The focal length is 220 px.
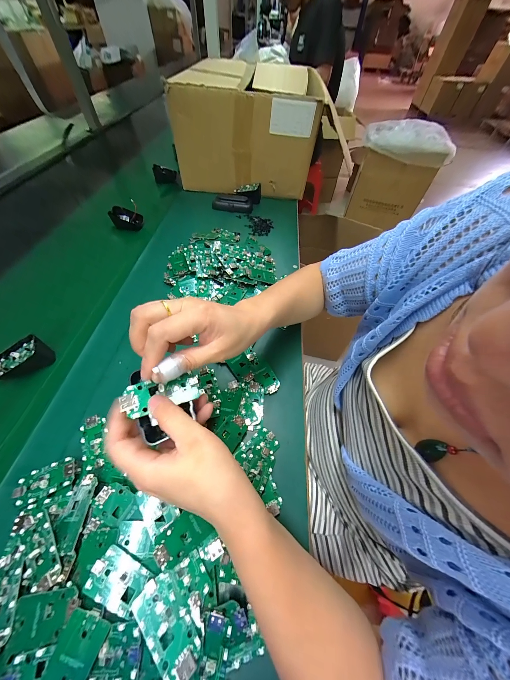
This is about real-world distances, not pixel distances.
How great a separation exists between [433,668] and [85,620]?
24.8 centimetres

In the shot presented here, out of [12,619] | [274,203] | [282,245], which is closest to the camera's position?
[12,619]

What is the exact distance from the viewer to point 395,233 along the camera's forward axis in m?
0.239

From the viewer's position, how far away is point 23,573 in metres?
0.205

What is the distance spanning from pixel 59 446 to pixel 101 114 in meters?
1.784

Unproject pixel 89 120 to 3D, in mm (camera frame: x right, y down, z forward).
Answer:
(-694, -921, 943)

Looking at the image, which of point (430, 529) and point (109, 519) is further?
point (109, 519)

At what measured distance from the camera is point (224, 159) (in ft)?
1.988

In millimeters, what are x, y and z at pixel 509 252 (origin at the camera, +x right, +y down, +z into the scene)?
(180, -62, 159)

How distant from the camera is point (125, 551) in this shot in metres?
0.203

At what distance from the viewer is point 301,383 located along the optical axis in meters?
0.339

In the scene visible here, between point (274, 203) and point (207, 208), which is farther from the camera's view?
point (274, 203)

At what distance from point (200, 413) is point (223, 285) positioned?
0.273m

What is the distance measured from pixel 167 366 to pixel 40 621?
0.233 m

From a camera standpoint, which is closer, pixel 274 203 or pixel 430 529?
pixel 430 529

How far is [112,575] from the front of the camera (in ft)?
0.633

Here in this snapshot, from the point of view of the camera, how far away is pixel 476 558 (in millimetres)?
130

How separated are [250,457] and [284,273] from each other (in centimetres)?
35.6

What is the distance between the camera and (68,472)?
0.249 meters

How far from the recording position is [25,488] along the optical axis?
9.72 inches

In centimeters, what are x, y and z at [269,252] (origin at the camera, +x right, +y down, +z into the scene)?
(3.2, -20.1, 51.5)

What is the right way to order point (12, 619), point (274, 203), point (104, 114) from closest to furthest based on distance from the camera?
point (12, 619) → point (274, 203) → point (104, 114)

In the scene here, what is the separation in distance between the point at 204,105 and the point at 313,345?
38.71 inches
